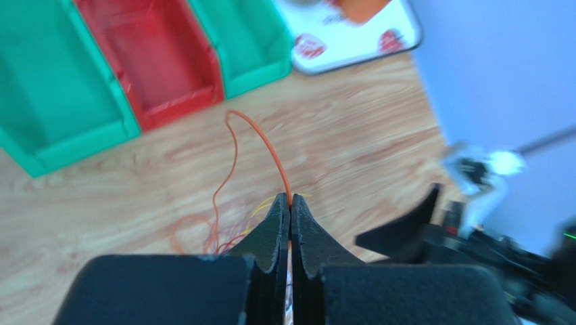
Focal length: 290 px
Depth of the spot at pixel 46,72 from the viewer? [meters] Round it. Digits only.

0.36

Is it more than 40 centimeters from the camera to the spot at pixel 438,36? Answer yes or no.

yes

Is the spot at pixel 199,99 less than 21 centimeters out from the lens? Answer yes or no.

no

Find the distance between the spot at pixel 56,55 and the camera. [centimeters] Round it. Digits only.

37

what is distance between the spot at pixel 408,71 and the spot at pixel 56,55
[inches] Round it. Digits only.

24

